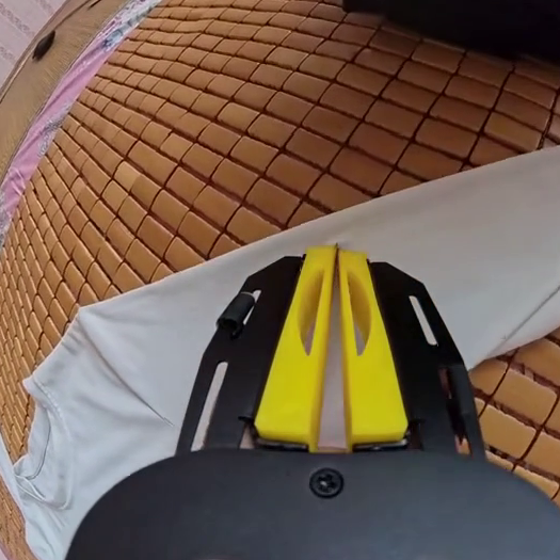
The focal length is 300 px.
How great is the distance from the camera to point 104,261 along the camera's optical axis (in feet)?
0.931

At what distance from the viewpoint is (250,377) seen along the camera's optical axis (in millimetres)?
77

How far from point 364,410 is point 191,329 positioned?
0.181m

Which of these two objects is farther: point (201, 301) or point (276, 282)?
point (201, 301)

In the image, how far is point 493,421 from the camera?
0.459ft

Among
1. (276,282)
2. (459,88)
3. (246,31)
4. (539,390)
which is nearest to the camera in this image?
(276,282)

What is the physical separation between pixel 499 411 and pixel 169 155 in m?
0.337

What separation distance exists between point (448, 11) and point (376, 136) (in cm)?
12.5

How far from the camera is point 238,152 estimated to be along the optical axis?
23.7 cm

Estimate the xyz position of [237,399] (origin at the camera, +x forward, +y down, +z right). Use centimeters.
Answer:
(7.2, 2.9, -1.1)

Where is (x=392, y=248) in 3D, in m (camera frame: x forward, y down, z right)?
(0.176, -0.019, 0.069)

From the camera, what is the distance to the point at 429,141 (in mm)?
177

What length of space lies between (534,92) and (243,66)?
0.268 meters

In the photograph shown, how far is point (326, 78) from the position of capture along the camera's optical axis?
0.710 ft

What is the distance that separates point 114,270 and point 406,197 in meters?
0.266

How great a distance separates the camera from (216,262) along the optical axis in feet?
0.737

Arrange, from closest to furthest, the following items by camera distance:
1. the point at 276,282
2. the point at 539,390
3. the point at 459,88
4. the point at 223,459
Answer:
1. the point at 223,459
2. the point at 276,282
3. the point at 539,390
4. the point at 459,88

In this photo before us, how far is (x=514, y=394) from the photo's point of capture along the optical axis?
137 millimetres

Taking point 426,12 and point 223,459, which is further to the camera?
point 426,12

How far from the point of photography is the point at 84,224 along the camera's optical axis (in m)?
0.307

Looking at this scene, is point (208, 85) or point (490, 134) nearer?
point (490, 134)

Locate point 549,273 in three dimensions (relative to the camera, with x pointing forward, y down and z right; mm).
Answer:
(130, 0, 158)

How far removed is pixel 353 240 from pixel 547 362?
0.148 metres
